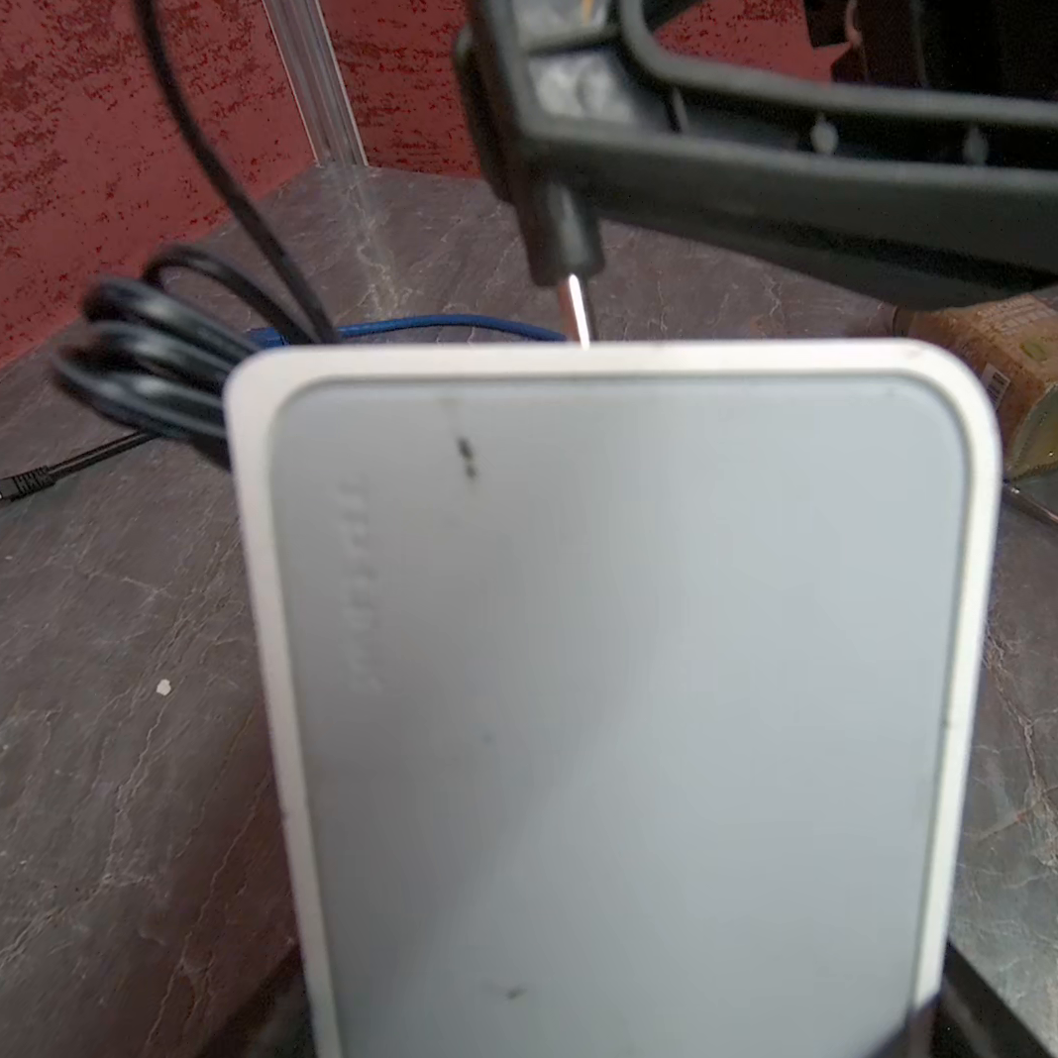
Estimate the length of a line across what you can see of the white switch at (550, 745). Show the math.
True size ~ 7.0 cm
Opposite edges: (270, 745), (970, 745)
Apparent size = 970 - 270 = 700 px
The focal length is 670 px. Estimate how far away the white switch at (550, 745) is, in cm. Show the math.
Depth = focal length * true size / apparent size = 670 * 7.0 / 700 = 6.7 cm
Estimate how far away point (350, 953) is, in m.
0.071
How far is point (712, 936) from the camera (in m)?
0.071
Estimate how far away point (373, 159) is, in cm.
66.6
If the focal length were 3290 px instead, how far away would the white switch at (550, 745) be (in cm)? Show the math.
Depth = focal length * true size / apparent size = 3290 * 7.0 / 700 = 32.9 cm
